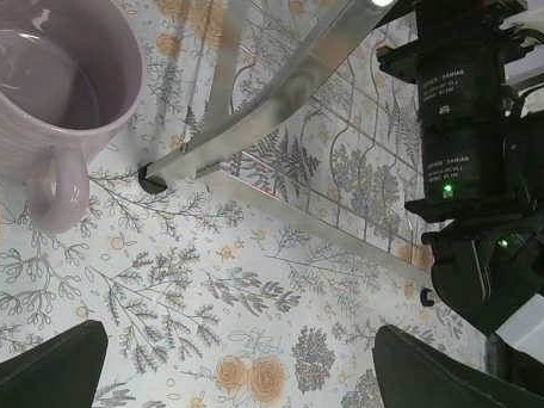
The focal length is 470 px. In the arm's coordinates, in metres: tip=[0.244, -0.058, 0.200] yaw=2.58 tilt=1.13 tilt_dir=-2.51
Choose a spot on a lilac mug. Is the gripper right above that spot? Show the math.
Lilac mug: pixel (39, 75)
Going straight down, the gripper lands at: (54, 329)
Offset right in the image ~ -0.020 m
Offset up in the image ~ 0.165 m
Image right, in the arm's axes = (cos(yaw), sin(yaw)) = (cos(2.58), sin(2.58)) = (-0.846, 0.533)
Image up, in the arm's axes = (-sin(yaw), cos(yaw)) = (-0.533, -0.846)
Move = offset right * image right + offset up * image up = -0.020 * (-0.846, 0.533) + 0.165 * (-0.533, -0.846) = (-0.071, -0.150) m
Target = tip + move = (0.244, -0.058) + (-0.071, -0.150) = (0.173, -0.208) m
Distance to move = sqrt((-0.071)**2 + (-0.150)**2) = 0.166 m
Lined up (within 0.02 m)? 0.166 >= 0.02, so no
